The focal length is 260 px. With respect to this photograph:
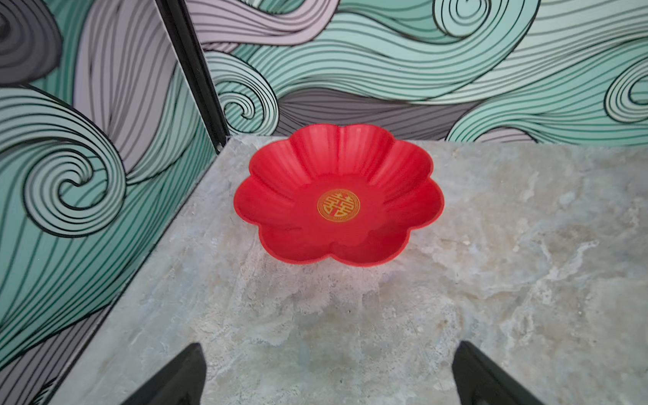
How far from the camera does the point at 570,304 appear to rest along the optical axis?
252mm

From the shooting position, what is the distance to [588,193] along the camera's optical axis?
35.0 cm

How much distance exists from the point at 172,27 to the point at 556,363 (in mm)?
613

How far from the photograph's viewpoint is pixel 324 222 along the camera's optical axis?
0.35 meters

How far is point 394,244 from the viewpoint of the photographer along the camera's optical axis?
269mm

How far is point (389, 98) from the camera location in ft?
1.50

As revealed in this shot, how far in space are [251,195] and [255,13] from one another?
279mm

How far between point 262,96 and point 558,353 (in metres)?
0.53

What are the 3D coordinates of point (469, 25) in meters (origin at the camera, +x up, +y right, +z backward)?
(0.242, 0.214, -0.376)

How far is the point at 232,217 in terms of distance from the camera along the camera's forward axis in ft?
1.21

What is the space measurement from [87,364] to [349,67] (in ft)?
1.59

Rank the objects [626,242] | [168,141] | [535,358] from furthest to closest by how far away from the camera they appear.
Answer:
[168,141] → [626,242] → [535,358]

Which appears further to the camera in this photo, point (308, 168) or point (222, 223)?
point (308, 168)

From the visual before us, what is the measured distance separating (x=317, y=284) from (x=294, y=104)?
33.4cm

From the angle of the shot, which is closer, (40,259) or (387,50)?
(40,259)

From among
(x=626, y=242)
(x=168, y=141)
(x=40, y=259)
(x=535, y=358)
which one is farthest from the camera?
(x=168, y=141)

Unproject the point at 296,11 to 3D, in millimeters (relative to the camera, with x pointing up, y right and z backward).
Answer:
(274, -42, -398)

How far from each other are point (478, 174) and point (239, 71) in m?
0.44

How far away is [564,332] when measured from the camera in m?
0.24

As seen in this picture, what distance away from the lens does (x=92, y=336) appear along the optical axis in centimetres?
26.4

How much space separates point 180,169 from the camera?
18.02 inches

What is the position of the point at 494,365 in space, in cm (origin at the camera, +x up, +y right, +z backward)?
(-4.6, 5.2, -7.7)
